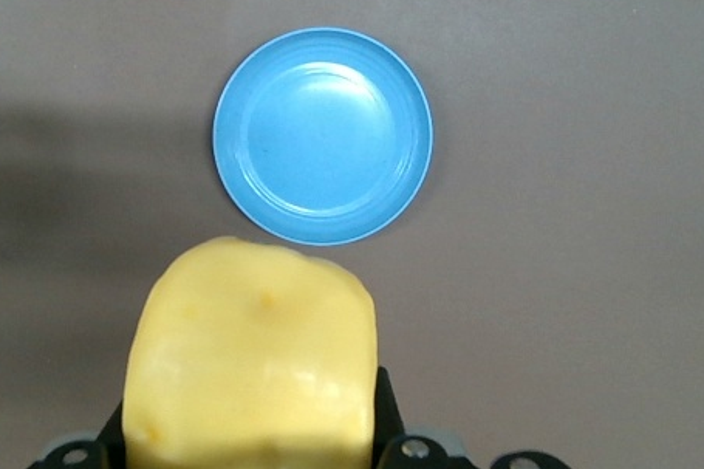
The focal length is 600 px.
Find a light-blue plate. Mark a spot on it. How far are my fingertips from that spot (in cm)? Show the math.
Where the fingertips would meet: pixel (263, 395), depth ≈ 16.4 cm
Light-blue plate: pixel (324, 121), depth ≈ 55.4 cm
Ahead = object depth - fingertip depth = 55.4 - 16.4 = 39.0 cm
Right of the fingertips ≈ 3.1 cm
Down from the fingertips ≈ -11.1 cm
Total distance = sqrt(ahead^2 + right^2 + down^2) = sqrt(39.0^2 + 3.1^2 + (-11.1)^2) = 40.7 cm
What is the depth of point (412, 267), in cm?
58.2
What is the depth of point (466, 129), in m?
0.559
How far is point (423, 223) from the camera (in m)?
0.574
